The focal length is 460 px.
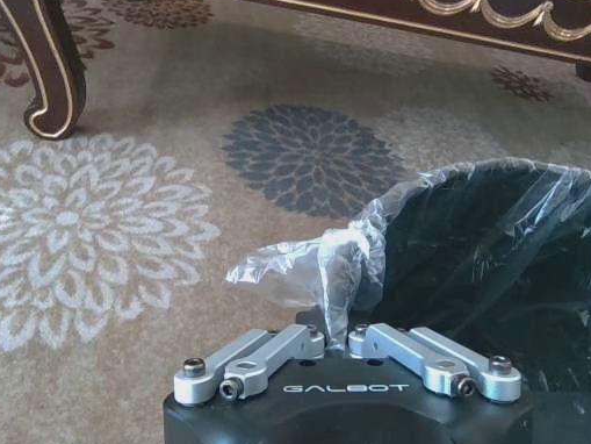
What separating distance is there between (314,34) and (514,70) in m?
0.699

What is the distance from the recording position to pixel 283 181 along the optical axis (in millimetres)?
872

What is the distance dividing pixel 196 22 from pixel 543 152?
1003mm

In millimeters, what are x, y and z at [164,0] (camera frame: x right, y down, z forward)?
(-389, -657, 1349)

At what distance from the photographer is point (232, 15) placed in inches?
53.89

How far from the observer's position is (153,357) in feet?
1.910

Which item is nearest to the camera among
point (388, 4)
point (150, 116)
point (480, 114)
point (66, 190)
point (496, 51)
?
point (388, 4)

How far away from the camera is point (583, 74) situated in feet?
5.159

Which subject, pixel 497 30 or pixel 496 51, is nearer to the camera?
pixel 497 30

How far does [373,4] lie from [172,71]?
565mm

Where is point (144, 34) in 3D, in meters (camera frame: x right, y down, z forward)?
(-0.390, -0.486, 1.181)

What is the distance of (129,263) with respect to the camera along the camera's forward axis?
2.213ft

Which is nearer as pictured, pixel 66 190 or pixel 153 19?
pixel 66 190

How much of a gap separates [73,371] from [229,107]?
643 mm

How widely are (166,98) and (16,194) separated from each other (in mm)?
383

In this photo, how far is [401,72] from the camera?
51.78 inches

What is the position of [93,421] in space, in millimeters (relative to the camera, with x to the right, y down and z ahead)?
(-226, 223, 517)

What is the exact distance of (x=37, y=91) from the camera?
2.525 ft

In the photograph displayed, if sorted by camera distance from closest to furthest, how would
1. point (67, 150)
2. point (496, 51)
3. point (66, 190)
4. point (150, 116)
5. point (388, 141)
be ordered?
point (66, 190) < point (67, 150) < point (150, 116) < point (388, 141) < point (496, 51)

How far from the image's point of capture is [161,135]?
901mm

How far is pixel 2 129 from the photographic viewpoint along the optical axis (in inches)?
32.50

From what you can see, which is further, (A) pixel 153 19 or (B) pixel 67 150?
(A) pixel 153 19

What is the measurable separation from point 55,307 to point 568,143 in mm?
1259
